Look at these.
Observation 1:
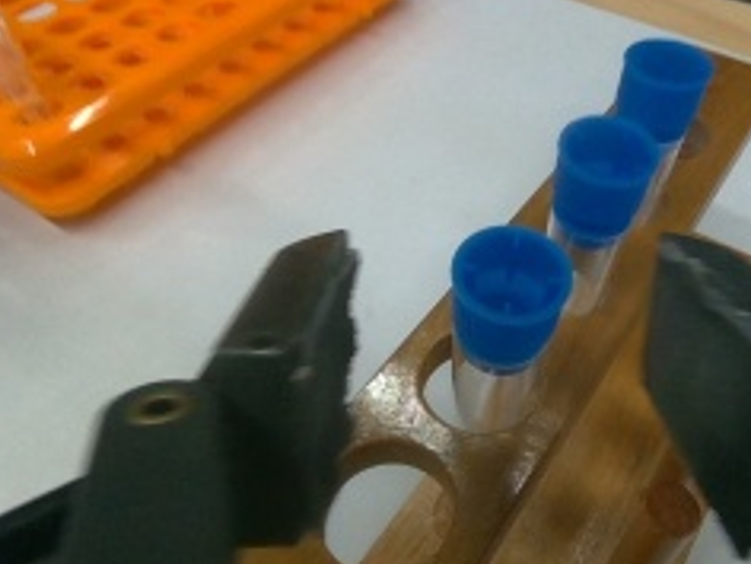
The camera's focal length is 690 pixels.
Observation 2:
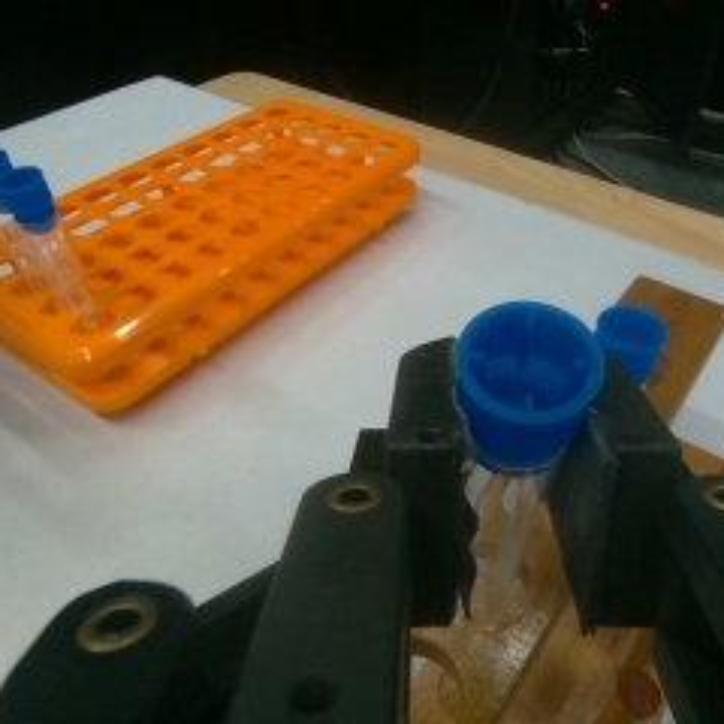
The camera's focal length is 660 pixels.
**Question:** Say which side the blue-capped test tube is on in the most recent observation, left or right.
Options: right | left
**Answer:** left

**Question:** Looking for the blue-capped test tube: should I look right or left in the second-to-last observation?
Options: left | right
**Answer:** right

